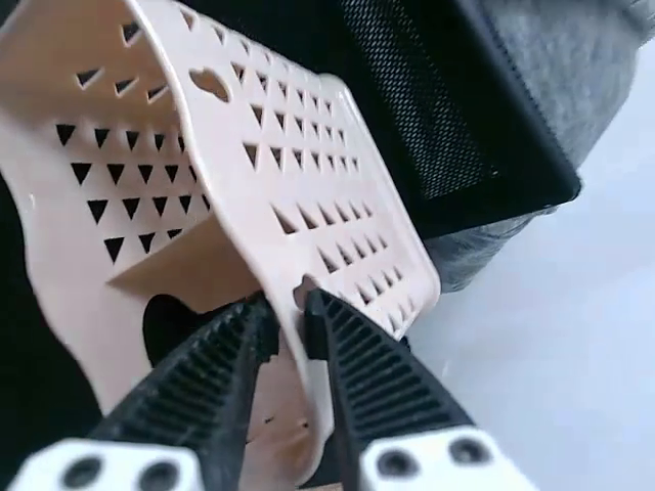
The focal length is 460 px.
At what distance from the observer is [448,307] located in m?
1.269

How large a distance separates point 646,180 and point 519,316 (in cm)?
43.7

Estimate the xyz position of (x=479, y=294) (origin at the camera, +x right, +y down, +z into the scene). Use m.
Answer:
(0.411, 0.144, 1.215)

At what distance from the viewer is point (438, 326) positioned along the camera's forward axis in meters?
1.273

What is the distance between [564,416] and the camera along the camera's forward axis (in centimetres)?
88.4

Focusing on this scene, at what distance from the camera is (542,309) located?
108.1cm

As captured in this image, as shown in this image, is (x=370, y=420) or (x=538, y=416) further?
(x=538, y=416)

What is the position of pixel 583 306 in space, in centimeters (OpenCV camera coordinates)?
(57.2, 14.8, 102.0)

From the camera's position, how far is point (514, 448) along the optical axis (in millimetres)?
904

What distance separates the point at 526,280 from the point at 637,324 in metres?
0.259

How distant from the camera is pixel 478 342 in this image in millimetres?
1168

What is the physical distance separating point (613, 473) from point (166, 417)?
88.5 cm

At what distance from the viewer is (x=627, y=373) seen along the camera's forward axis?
86.4 cm

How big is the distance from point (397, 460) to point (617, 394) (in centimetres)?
96.6

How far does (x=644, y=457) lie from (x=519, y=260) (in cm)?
53.1

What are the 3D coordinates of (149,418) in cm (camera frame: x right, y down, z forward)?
(-3.1, 3.3, 8.4)

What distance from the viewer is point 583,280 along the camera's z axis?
41.34 inches

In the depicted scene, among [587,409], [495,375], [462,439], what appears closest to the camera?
[462,439]

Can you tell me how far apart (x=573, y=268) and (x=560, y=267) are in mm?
28

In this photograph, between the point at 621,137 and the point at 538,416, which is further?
the point at 621,137

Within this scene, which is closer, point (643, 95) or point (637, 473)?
point (637, 473)

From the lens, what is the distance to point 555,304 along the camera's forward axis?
106.8cm

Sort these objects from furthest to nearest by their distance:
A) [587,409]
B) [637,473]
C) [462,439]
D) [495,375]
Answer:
[495,375], [587,409], [637,473], [462,439]
